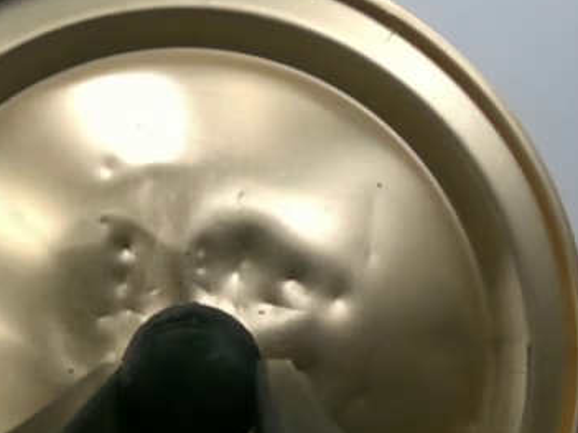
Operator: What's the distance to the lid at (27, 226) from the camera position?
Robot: 0.160 meters
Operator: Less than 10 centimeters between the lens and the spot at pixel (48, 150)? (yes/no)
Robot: No
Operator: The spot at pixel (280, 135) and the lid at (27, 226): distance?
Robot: 0.069 meters
